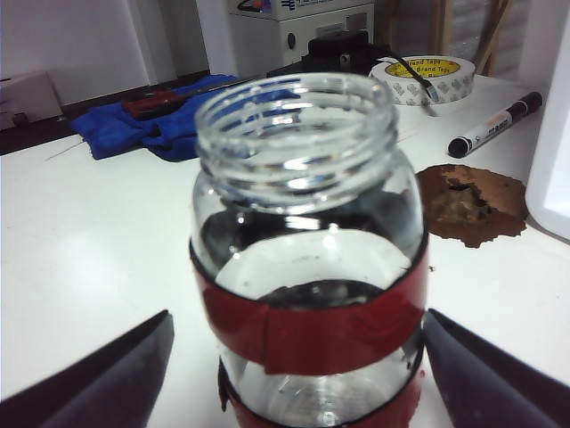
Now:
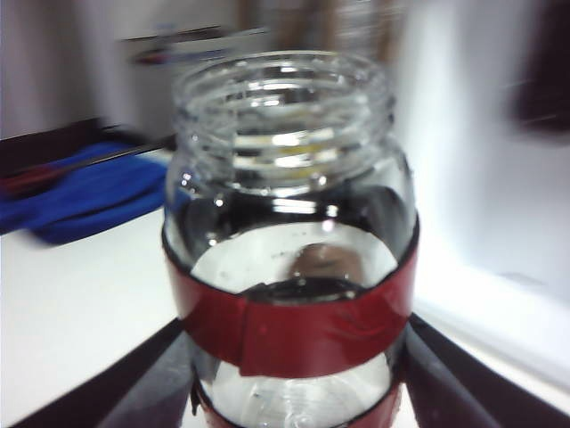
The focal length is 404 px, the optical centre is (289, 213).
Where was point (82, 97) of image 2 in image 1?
[191, 51]
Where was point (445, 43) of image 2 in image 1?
out of view
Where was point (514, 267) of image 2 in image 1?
out of view
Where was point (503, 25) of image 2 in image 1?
out of view
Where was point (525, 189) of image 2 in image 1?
out of view
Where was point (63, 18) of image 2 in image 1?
out of view
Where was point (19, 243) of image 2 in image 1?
[143, 159]
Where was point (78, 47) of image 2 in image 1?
[189, 1]
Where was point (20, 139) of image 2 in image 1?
[137, 91]
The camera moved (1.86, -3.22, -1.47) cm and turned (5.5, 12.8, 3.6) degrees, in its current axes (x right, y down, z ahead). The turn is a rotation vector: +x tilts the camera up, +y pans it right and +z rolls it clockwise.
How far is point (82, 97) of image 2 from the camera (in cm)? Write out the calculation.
In image 1: (191, 51)
Lens distortion: small
Corrected for the turn = (191, 51) rotated by (-5.5, -12.8, -3.6) degrees = (84, 92)
Shift in y = 92 - 97 = -5 px, too small to triangulate
Depth by eye: about 334.0 cm
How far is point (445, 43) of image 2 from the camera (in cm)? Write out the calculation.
In image 1: out of view, so can't triangulate
Depth by eye: about 19.6 cm
